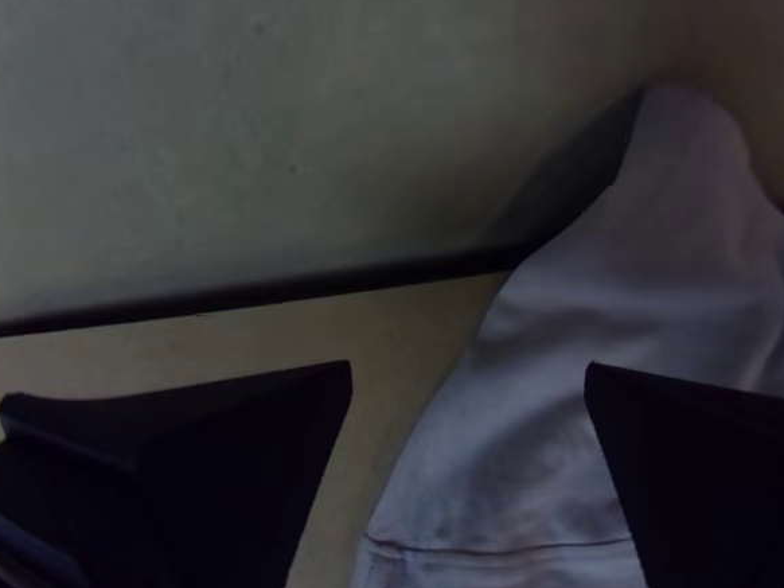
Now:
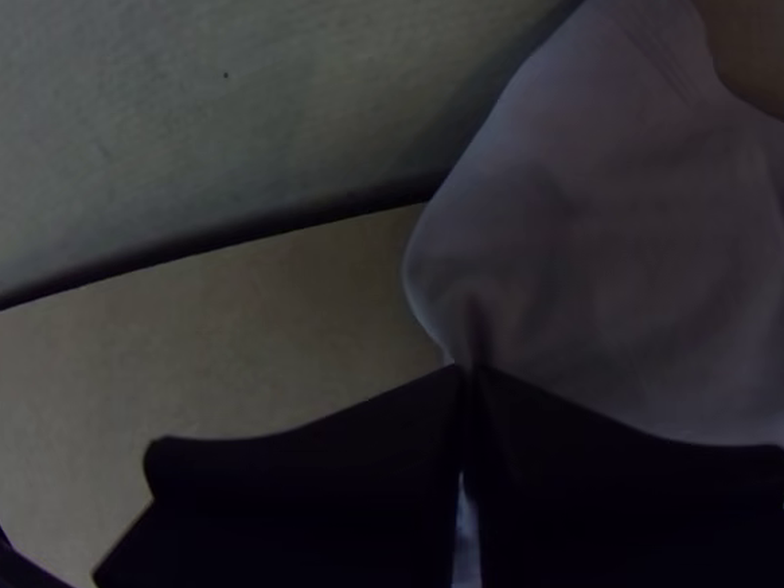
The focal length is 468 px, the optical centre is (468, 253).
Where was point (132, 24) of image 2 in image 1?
[216, 132]
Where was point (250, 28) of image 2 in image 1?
[314, 147]
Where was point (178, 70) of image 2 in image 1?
[251, 170]
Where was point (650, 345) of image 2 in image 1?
hidden
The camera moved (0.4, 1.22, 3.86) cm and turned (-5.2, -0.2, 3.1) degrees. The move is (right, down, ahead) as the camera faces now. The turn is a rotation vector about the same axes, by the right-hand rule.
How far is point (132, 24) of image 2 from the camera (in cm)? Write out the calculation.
In image 1: (216, 132)
Lens distortion: too large to triangulate
Estimated depth ≈ 8.1 cm
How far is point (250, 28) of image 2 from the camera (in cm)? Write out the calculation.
In image 1: (314, 147)
Lens distortion: too large to triangulate
Estimated depth ≈ 9.5 cm
